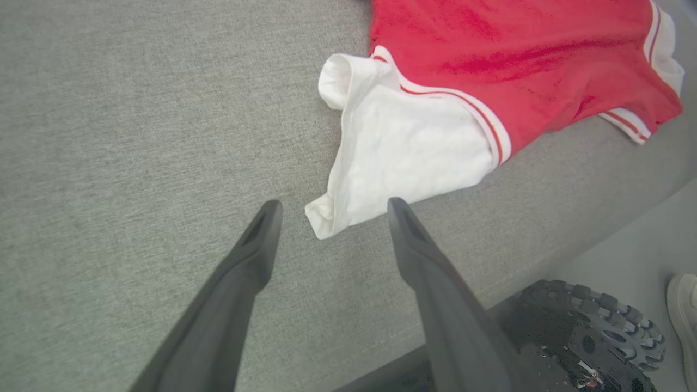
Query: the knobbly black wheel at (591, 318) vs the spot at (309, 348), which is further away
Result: The knobbly black wheel at (591, 318).
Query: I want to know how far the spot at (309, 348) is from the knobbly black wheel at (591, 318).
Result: About 48.0 cm.
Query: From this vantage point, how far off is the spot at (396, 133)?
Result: About 14.8 cm.
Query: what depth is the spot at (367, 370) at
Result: About 15.6 cm.
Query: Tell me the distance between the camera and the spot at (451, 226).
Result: About 17.6 cm.
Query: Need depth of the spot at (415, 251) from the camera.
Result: About 7.9 cm.
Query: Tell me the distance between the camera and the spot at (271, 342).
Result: About 14.2 cm.
